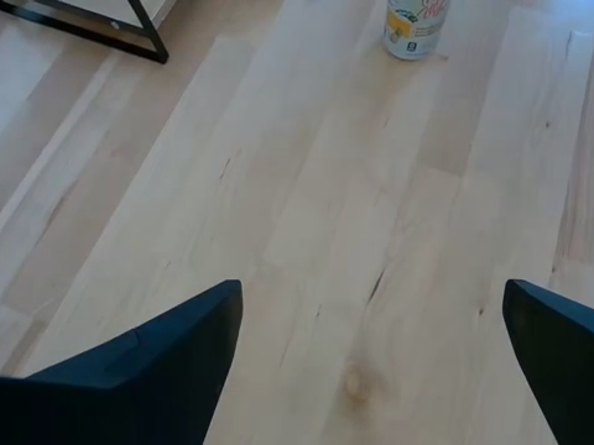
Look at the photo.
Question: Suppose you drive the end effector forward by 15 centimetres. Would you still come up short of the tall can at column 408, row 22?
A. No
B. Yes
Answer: B

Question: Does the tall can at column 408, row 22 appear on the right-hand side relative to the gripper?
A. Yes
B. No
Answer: A

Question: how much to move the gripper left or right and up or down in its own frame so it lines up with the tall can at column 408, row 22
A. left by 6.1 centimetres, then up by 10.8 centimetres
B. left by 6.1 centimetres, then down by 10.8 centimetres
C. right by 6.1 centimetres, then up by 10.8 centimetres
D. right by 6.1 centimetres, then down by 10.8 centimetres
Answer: C

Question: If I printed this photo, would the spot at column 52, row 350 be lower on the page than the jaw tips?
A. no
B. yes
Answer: B

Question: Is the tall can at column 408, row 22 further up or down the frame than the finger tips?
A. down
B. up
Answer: B

